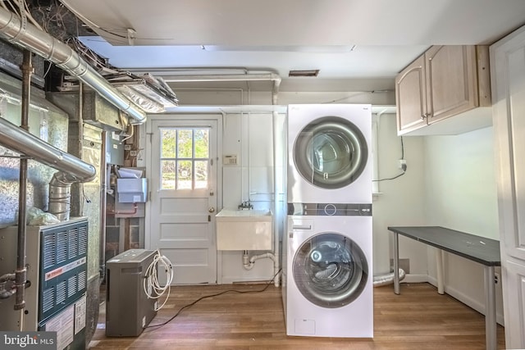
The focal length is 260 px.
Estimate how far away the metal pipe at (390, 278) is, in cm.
297.9
